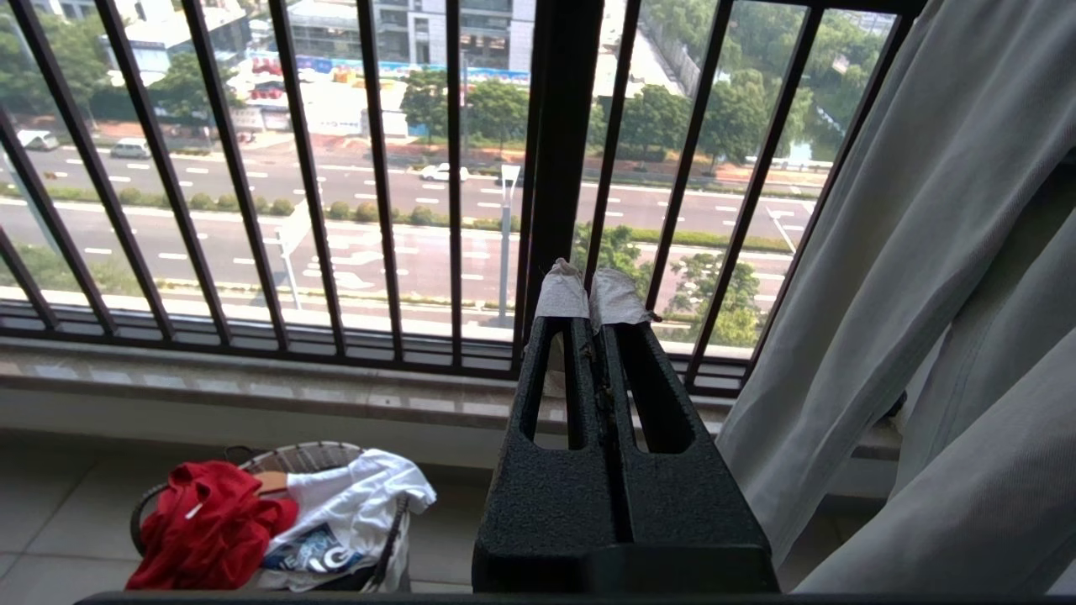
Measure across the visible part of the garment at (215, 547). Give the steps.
Physical size: about 16.9 cm
Endpoints: (154, 510), (254, 571)
Size in the image = sqrt((254 - 154)^2 + (571 - 510)^2) = 117 px
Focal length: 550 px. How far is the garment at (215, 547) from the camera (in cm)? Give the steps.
Depth = focal length * physical size / size in the image = 550 * 16.9 / 117 = 79.4 cm
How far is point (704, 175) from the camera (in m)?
0.93
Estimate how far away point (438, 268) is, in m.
1.09
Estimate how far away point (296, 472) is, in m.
1.00
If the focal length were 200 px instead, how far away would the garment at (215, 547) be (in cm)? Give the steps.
Depth = focal length * physical size / size in the image = 200 * 16.9 / 117 = 28.9 cm
